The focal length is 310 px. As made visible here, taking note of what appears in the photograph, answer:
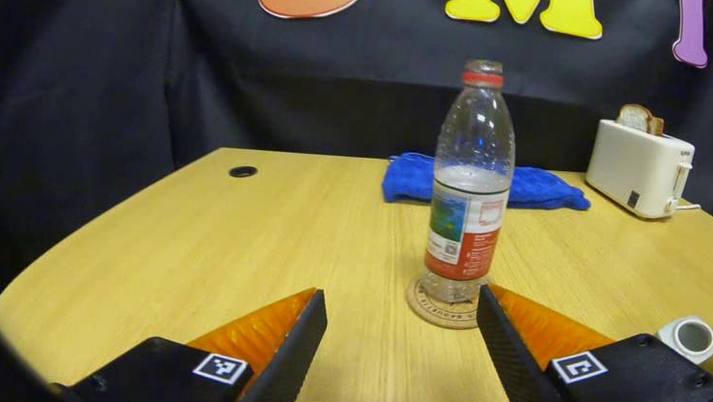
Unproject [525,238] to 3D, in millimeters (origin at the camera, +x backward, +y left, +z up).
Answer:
(-339, -207, -58)

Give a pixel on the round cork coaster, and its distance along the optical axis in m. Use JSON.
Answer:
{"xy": [445, 312], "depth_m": 0.230}

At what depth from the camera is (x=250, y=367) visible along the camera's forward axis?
0.082m

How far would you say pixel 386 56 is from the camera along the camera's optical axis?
0.518 meters

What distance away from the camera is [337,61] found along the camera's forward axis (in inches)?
21.38

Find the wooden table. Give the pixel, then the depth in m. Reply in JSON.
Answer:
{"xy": [228, 238], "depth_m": 0.331}

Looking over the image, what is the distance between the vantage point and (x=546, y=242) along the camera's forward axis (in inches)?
12.78

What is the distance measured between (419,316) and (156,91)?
755 millimetres

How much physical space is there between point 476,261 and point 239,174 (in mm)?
435

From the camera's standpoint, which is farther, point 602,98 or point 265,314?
point 602,98

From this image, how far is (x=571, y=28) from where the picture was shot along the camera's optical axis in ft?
1.317

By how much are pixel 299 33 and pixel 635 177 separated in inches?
27.90

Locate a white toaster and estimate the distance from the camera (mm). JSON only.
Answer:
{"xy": [642, 172], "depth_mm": 333}

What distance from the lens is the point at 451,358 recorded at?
0.614 ft

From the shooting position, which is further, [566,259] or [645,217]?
[645,217]

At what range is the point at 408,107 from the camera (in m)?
0.553

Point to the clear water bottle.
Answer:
(470, 191)

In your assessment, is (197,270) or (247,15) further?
(247,15)

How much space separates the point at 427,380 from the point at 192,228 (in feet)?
1.034

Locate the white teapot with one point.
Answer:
(691,337)

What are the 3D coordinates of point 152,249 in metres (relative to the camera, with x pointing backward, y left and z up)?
(-0.293, 0.237, -0.069)

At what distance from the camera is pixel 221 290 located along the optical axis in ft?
0.822
